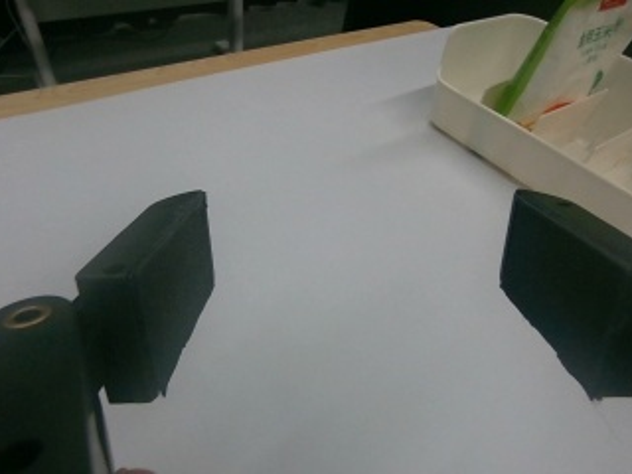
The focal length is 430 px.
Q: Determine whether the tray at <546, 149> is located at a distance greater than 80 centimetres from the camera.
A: No.
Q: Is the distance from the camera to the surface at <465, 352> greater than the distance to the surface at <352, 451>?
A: Yes.
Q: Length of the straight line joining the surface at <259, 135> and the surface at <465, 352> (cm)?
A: 25.3
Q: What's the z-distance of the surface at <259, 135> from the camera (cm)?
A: 38.9
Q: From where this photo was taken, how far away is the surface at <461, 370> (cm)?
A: 24.7
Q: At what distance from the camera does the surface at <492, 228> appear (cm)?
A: 34.0
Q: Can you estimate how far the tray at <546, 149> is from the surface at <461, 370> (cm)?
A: 20.3
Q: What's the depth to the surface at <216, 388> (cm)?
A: 22.3
